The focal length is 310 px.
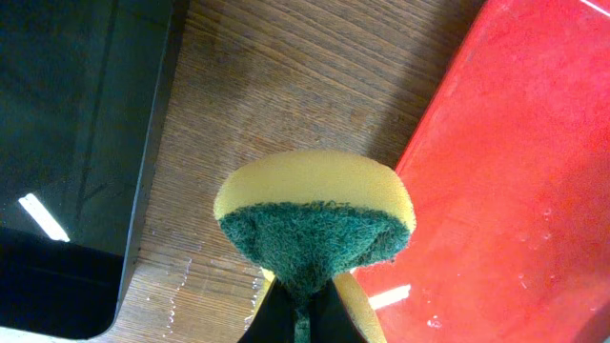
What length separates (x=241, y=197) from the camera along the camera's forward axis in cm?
7.4

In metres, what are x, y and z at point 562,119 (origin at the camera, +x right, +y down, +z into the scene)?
(0.167, -0.034, 0.199)

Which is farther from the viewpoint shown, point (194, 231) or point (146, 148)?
point (194, 231)

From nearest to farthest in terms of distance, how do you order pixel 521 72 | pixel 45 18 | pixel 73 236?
pixel 45 18 → pixel 521 72 → pixel 73 236

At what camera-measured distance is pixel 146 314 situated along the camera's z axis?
23.7cm

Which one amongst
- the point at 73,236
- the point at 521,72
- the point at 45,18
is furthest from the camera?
the point at 73,236

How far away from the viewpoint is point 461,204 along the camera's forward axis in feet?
0.712

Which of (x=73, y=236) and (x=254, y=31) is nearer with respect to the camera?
(x=254, y=31)

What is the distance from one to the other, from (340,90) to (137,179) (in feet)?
0.439

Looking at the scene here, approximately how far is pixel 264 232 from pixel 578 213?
25.9 centimetres

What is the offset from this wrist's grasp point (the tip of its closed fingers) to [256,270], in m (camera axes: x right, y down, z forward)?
(-0.035, 0.039, 0.133)

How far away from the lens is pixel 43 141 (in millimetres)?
185

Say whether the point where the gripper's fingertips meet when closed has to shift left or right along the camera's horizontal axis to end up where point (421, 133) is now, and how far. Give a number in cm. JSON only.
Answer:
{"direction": "right", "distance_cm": 7.5}

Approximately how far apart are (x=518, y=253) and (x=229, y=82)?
0.245 m

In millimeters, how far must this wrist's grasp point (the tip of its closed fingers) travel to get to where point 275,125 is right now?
116

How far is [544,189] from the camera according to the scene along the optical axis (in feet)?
0.710

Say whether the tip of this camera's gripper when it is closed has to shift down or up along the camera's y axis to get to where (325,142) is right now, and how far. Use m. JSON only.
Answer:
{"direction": "up", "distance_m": 0.053}

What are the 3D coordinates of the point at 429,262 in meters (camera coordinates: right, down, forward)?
(0.093, 0.068, 0.233)

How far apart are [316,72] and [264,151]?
5.8cm

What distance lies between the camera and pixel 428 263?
0.233m

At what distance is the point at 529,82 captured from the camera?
0.189 meters

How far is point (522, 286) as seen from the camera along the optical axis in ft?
0.812

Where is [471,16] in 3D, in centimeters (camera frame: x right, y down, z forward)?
(9.5, -8.9, 17.5)

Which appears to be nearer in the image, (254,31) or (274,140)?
(254,31)

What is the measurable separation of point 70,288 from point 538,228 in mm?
340

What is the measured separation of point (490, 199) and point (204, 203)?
0.198m

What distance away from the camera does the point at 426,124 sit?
193mm
